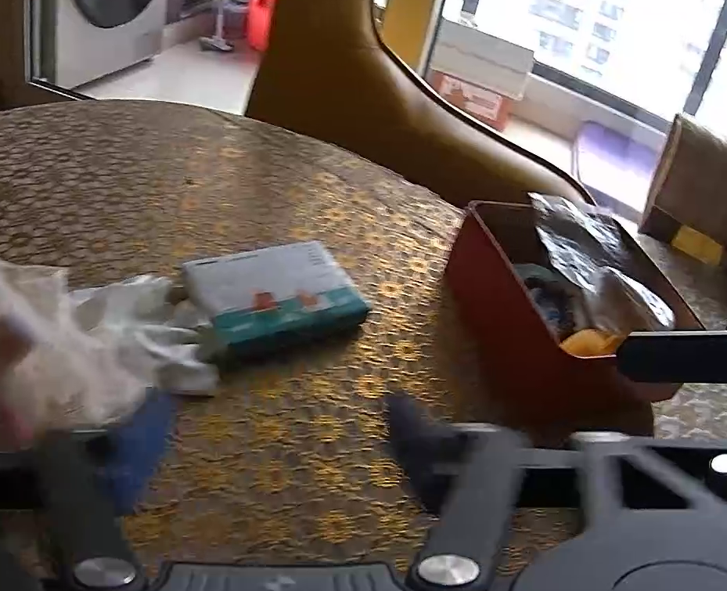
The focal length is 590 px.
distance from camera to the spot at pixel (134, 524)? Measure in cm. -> About 27.1 cm.
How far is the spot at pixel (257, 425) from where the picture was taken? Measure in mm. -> About 343 mm.
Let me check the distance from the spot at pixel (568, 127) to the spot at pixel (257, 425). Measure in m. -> About 2.417 m.
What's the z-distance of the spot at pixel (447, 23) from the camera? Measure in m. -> About 2.101 m.
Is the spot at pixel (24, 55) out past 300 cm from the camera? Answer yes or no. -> No.
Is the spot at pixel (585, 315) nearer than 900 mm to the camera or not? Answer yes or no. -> Yes.
